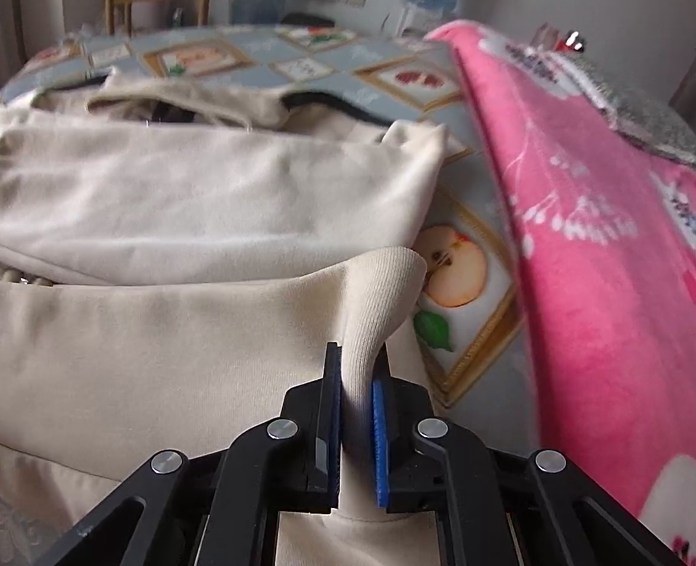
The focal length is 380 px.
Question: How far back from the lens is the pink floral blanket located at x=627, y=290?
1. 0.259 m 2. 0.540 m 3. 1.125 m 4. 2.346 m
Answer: 1. 0.259 m

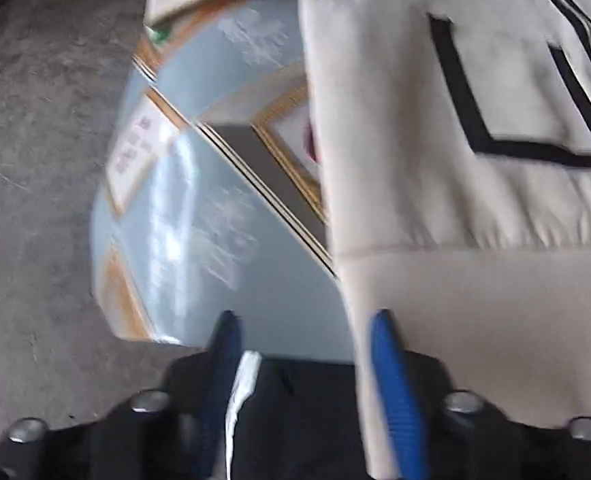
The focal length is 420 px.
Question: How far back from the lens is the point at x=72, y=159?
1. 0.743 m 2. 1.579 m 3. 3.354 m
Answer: 1. 0.743 m

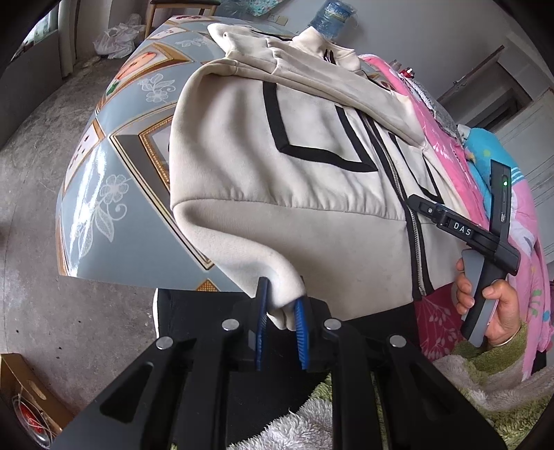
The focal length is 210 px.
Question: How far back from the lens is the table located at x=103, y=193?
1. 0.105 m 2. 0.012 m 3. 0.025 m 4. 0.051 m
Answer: 1. 0.105 m

